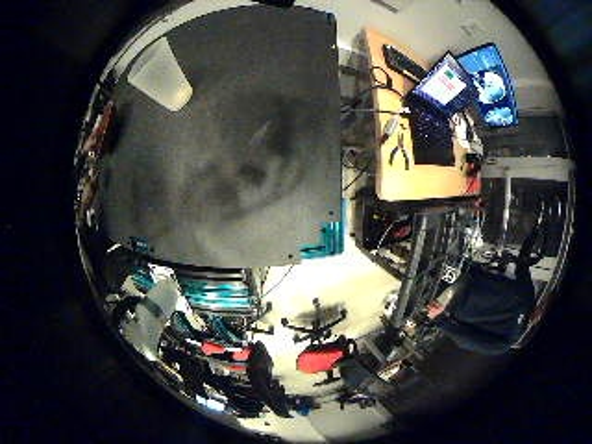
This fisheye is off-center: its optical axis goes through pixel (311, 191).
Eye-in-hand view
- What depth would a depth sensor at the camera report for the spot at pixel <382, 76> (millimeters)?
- 390 mm
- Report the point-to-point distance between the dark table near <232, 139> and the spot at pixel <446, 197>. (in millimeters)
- 830 mm
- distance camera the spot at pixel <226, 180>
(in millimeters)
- 243 mm
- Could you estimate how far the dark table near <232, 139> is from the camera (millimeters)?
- 246 mm
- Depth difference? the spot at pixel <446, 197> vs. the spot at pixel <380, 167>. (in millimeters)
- 129 mm
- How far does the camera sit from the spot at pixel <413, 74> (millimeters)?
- 434 mm
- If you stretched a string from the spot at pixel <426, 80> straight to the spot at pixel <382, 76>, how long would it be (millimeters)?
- 163 mm
